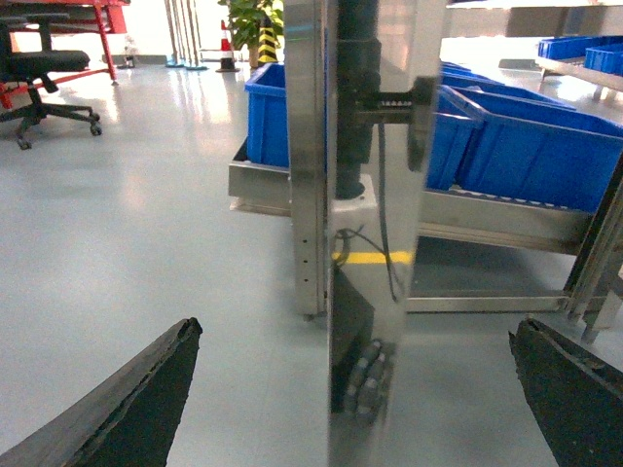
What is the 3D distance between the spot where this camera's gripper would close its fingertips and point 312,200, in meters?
0.661

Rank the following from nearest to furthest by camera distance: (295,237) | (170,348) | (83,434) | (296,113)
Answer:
(83,434)
(170,348)
(296,113)
(295,237)

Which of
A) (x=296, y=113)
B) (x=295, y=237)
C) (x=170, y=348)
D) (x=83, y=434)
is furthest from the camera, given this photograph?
(x=295, y=237)

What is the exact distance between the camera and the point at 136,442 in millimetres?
75

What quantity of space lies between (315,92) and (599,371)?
63.1 cm

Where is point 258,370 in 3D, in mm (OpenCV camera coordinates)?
(-122, 264, 806)

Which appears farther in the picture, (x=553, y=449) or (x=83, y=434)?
(x=553, y=449)

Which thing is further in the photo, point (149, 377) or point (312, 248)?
point (312, 248)

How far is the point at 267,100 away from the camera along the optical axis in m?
0.750

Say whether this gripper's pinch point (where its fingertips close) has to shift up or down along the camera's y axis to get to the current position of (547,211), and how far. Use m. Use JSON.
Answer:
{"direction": "up", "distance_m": 0.090}

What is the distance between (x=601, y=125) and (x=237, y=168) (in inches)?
37.78

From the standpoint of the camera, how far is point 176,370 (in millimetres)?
88

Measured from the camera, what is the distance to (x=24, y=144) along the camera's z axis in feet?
6.700

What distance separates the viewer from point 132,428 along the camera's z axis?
0.074 meters

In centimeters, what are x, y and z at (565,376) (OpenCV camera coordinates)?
(5.1, 2.8, 8.0)

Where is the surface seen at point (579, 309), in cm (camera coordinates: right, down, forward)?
(59.3, 15.2, 87.8)

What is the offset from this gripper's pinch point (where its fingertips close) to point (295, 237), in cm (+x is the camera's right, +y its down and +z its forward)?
(-5.5, -3.3, 70.1)

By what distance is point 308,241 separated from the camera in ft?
2.630

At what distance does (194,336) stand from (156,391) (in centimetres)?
2.2

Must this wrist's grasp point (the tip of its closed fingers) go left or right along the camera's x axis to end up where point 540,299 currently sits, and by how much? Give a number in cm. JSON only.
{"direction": "right", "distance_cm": 50.4}

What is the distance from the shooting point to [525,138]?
0.805 m

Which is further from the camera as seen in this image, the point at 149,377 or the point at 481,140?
the point at 481,140

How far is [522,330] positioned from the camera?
0.097 metres

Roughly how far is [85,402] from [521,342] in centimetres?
9.7

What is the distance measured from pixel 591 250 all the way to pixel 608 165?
18.7cm

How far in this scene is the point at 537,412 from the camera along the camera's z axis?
91 millimetres
